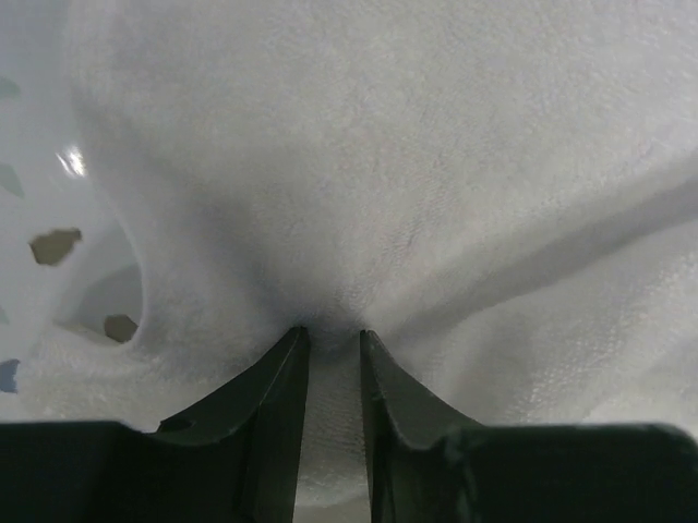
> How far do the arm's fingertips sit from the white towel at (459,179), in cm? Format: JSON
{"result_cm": 6.7}
